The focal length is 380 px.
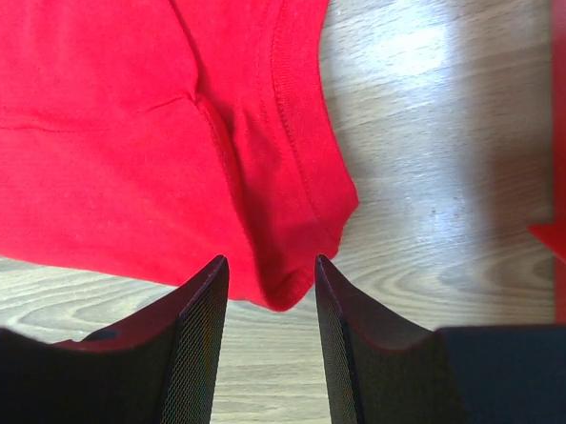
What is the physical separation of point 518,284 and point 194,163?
16.5cm

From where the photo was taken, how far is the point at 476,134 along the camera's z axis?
6.32 inches

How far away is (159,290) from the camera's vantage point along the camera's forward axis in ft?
0.713

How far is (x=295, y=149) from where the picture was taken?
0.169 m

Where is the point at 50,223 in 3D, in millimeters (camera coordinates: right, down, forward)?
(-132, 6, 211)

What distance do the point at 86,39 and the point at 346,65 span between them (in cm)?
12.3

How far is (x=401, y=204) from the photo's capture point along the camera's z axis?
0.176 meters

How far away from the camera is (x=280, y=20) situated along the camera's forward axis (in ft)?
0.519

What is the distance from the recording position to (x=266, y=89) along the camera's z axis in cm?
16.4

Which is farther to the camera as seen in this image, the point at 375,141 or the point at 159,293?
the point at 159,293

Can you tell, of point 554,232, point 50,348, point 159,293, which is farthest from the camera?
point 159,293

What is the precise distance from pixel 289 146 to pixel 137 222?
3.65 inches

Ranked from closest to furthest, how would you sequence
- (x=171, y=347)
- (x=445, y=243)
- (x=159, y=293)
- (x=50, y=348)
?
1. (x=50, y=348)
2. (x=171, y=347)
3. (x=445, y=243)
4. (x=159, y=293)

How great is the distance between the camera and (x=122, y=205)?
197mm

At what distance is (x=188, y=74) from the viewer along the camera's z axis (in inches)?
6.77

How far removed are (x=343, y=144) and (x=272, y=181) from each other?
37 millimetres

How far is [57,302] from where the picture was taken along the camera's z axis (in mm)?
236

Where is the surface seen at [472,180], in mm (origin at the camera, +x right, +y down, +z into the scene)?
(85, -14, 166)

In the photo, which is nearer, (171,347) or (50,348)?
(50,348)

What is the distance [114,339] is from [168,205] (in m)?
0.125

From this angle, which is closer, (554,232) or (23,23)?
(554,232)

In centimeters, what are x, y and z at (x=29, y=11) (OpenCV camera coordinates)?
(-12.3, -9.7, 18.0)

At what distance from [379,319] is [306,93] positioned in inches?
4.34
